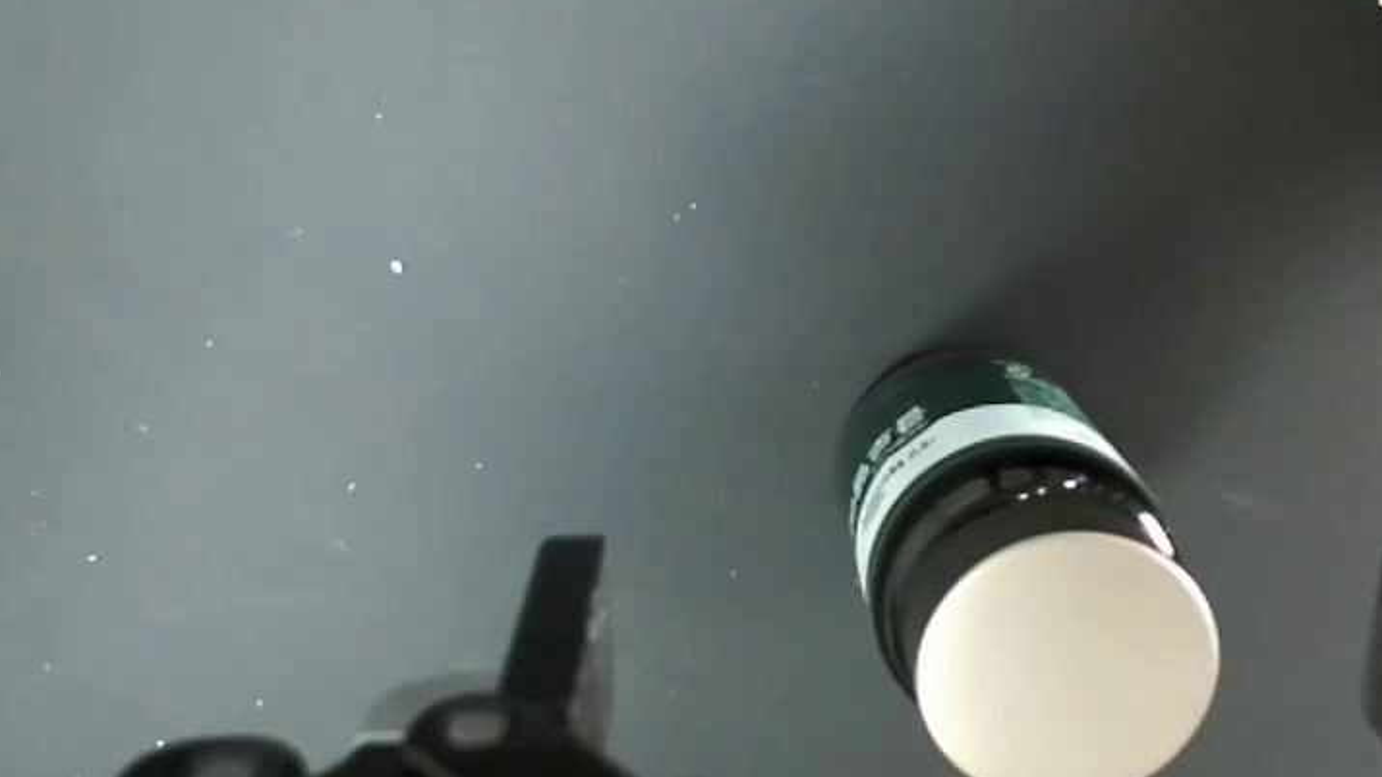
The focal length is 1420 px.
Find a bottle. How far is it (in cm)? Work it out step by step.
Location: (1009, 488)
Opposite edges: (875, 645), (1156, 502)
Size in the image = sqrt((1156 - 875)^2 + (645 - 502)^2) = 315 px
Actual size ≈ 6.2 cm
Distance = focal length * actual size / size in the image = 1420 * 6.2 / 315 = 27.9 cm
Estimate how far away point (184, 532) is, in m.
0.376
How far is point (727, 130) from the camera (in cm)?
34.5
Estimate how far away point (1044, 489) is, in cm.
27.2
